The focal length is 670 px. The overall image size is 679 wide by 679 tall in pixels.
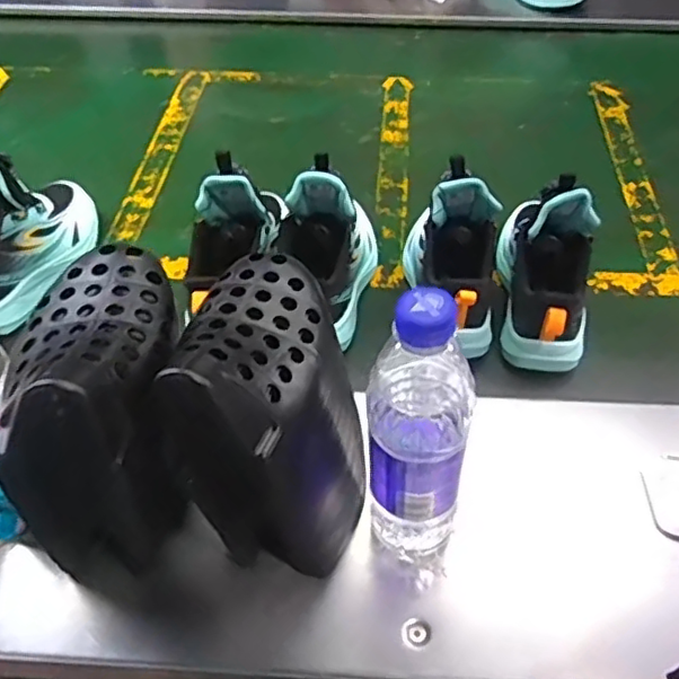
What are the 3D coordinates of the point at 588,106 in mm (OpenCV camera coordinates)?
(347, -324, 939)

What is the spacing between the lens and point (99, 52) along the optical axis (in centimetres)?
121.7

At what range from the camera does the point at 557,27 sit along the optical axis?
1087mm

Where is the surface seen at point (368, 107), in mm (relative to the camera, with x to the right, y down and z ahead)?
(40, -320, 943)

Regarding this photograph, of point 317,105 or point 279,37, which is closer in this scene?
point 317,105

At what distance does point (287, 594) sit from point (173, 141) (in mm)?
640

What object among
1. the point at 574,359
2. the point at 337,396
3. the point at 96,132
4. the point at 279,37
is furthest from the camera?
the point at 279,37

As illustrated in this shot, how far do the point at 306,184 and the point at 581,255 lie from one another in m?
0.26

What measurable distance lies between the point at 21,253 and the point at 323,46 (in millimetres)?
688

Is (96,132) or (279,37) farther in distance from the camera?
(279,37)

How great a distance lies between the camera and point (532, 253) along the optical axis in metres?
0.62

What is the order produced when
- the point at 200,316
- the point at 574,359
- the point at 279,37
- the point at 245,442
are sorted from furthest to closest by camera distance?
the point at 279,37
the point at 574,359
the point at 200,316
the point at 245,442

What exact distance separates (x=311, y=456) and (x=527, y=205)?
0.42 metres

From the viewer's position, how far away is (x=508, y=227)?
711 millimetres

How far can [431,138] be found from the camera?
2.878 ft

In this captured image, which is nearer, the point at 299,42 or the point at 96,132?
the point at 96,132

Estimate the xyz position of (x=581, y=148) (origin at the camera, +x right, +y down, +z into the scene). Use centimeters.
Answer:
(31.2, -24.6, 86.6)

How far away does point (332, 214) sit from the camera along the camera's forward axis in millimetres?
661

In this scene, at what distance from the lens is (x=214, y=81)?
3.241ft

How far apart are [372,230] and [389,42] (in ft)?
1.73

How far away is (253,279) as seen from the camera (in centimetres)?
43.1

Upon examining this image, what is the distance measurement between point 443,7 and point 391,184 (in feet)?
1.59

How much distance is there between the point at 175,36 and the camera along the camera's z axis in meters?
1.18
